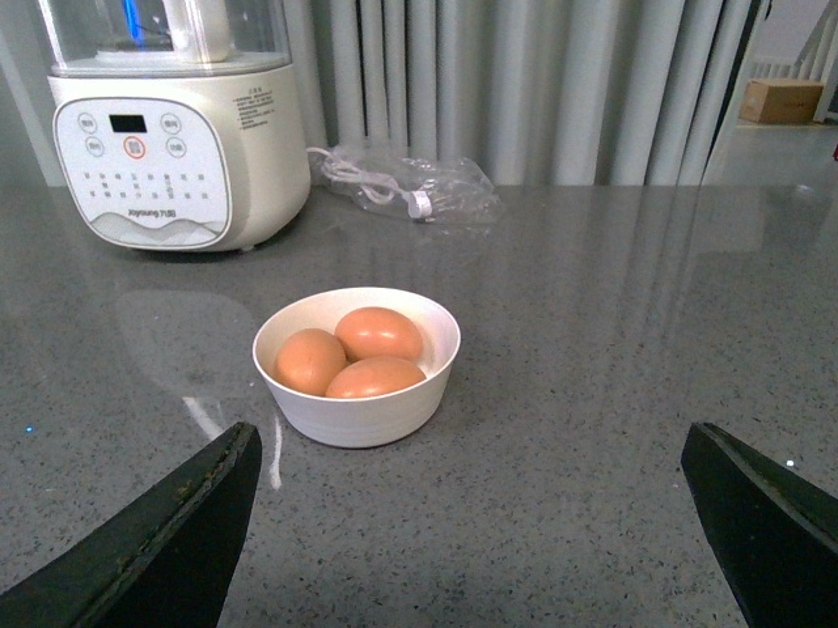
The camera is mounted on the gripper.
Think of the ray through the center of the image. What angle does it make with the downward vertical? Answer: 60 degrees
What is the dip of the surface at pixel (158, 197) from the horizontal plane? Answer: 89 degrees
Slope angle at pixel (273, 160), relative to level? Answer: 89 degrees
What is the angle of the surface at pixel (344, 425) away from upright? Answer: 17 degrees
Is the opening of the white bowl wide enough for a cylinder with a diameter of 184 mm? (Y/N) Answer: N
